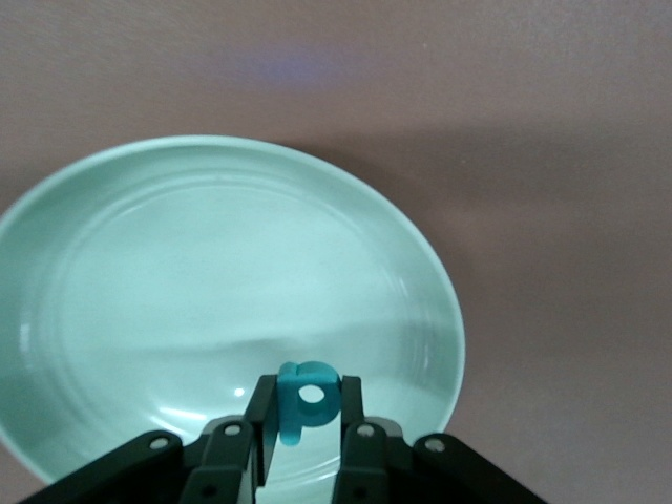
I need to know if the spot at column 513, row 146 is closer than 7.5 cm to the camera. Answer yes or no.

no

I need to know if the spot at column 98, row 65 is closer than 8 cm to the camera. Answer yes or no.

no

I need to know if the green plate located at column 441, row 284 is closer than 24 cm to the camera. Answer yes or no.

yes

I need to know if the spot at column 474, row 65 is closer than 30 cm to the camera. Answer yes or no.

yes

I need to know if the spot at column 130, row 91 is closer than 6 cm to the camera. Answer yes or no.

no

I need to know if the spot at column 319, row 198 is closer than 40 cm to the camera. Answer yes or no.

yes

